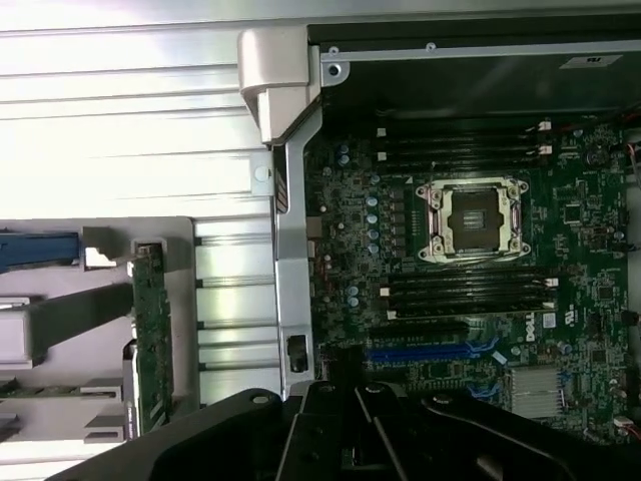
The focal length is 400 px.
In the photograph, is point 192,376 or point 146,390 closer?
point 146,390

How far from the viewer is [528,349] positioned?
0.357 metres

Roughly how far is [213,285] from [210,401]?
4.35 inches

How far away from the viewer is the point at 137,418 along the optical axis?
291 mm

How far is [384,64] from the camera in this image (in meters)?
0.210

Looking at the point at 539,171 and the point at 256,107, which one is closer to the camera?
the point at 256,107

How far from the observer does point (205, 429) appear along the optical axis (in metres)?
0.086

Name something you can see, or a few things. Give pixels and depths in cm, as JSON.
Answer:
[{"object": "gpu", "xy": [153, 330], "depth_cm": 31.0}]

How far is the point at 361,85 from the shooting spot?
25.3cm

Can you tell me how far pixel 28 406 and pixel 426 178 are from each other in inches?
16.54

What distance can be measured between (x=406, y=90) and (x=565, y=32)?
9.9 cm

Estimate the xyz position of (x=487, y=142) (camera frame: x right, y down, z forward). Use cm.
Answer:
(14.9, -9.1, 34.7)

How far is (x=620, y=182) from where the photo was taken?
353mm

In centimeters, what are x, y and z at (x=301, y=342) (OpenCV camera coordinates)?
(-0.9, 5.0, 20.4)

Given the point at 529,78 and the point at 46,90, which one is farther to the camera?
the point at 46,90

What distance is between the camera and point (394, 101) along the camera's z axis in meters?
0.303

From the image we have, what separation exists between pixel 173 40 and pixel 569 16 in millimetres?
316

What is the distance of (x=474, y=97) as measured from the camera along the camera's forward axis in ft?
0.992
